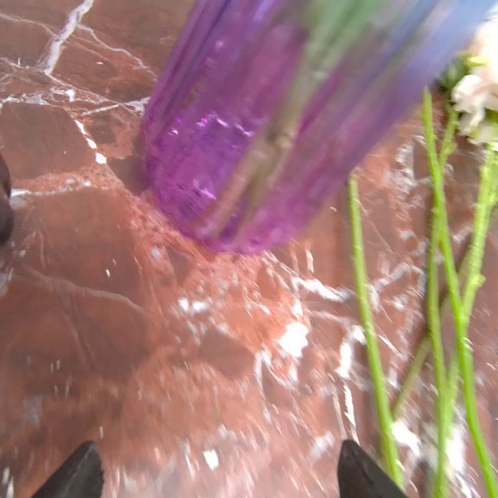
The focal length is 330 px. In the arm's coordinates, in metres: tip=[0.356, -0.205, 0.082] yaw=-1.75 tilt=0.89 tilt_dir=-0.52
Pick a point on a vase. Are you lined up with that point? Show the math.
Vase: pixel (304, 60)
Going straight down, the gripper lands at: (156, 439)
Error right in the picture ≈ 0.012 m
Error up in the picture ≈ 0.106 m
Picture right, in the arm's axes = (cos(yaw), sin(yaw)) = (cos(-1.75), sin(-1.75)) = (-0.178, -0.984)
Picture up, in the arm's axes = (-sin(yaw), cos(yaw)) = (0.984, -0.178)
Move = error right × picture right + error up × picture up = 0.012 × (-0.178, -0.984) + 0.106 × (0.984, -0.178) = (0.102, -0.031) m
Goal = tip + move = (0.356, -0.205) + (0.102, -0.031) = (0.458, -0.236) m
Length of the move = √(0.102² + (-0.031)²) = 0.107 m
Lined up (within 0.02 m)? 0.107 ≥ 0.02, so no
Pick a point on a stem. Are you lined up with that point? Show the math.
Stem: pixel (390, 447)
Going straight down, the gripper lands at: (156, 439)
Error right in the picture ≈ 0.140 m
Error up in the picture ≈ -0.008 m
Picture right, in the arm's axes = (cos(yaw), sin(yaw)) = (cos(-1.75), sin(-1.75)) = (-0.178, -0.984)
Picture up, in the arm's axes = (-sin(yaw), cos(yaw)) = (0.984, -0.178)
Move = error right × picture right + error up × picture up = 0.140 × (-0.178, -0.984) + (-0.008) × (0.984, -0.178) = (-0.033, -0.136) m
Goal = tip + move = (0.356, -0.205) + (-0.033, -0.136) = (0.323, -0.341) m
Length of the move = √((-0.033)² + (-0.136)²) = 0.140 m
Lined up (within 0.02 m)? 0.140 ≥ 0.02, so no
